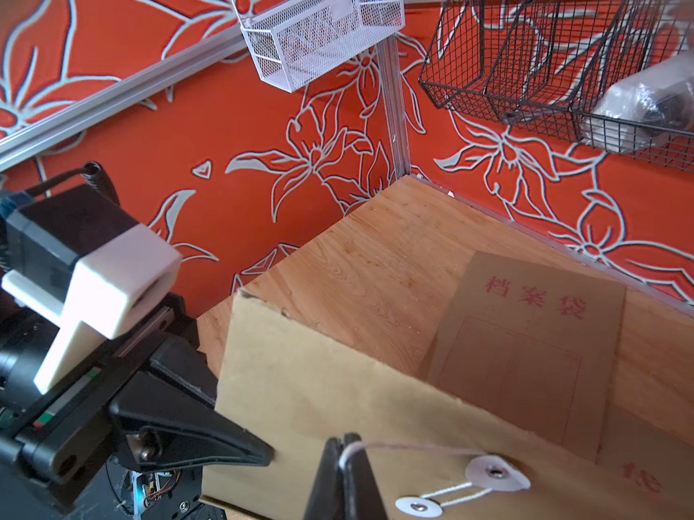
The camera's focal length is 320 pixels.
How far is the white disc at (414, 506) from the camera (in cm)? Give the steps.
Real size ≈ 2.3 cm
Edges: (396, 502), (442, 512)
Size in the image = √((442 - 396)² + (512 - 502)²) = 47 px
Distance = focal length · real size / size in the image = 320 · 2.3 / 47 = 15.7 cm
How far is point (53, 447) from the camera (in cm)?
13.1
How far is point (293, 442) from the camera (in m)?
0.160
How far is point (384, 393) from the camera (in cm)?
11.5
